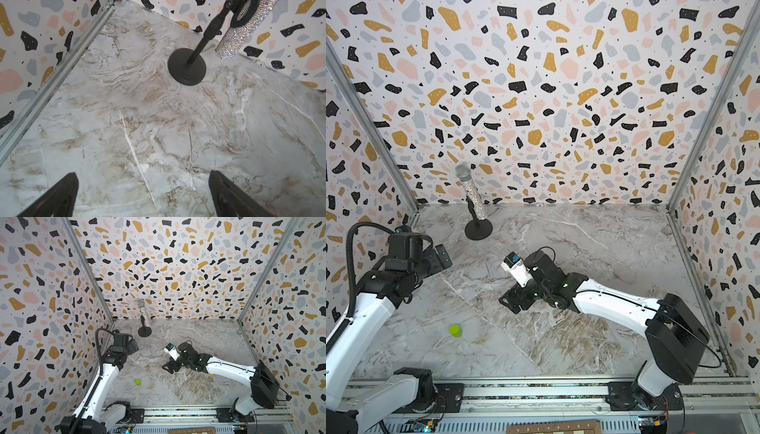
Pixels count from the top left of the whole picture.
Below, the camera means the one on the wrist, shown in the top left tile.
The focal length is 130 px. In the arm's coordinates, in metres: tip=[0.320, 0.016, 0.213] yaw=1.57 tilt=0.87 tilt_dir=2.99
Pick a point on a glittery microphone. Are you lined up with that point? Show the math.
Glittery microphone: pixel (238, 37)
Going straight down, the gripper lands at: (126, 170)
Error right in the picture: about 0.180 m
Error up in the picture: about 0.205 m
Picture right, in the arm's axes = (cos(yaw), sin(yaw)) = (cos(1.57), sin(1.57)) = (0.001, 1.000)
Picture up, in the arm's axes = (-sin(yaw), cos(yaw)) = (-1.000, 0.001)
Move = error right * picture right + error up * picture up = 0.180 * (0.001, 1.000) + 0.205 * (-1.000, 0.001) = (-0.205, 0.180) m
Target = tip + move = (0.320, 0.016) + (-0.205, 0.180) = (0.115, 0.196) m
Length of the move = sqrt((-0.205)^2 + 0.180^2) = 0.273 m
Lined up (within 0.02 m)? 0.273 >= 0.02, so no
